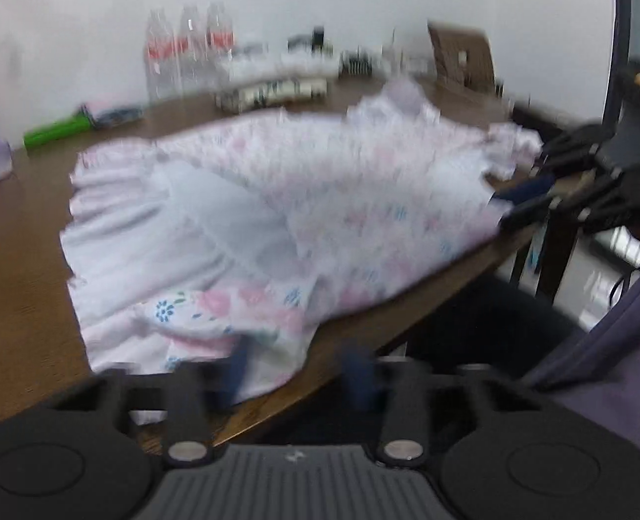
Ranking point (299, 137) and point (292, 428) by depth, the farther comes out as point (299, 137).
Looking at point (156, 82) and point (426, 432), the camera sits closer to point (426, 432).
Checking point (413, 322) against point (32, 34), the farther from the camera turns out to be point (32, 34).
In camera coordinates, point (144, 193) has a depth of 308 millimeters.
As the crow flies, point (426, 432) to point (299, 137) is 416 millimeters.
In the real scene, point (413, 322) and point (144, 193) are separated by 255 millimeters, point to point.
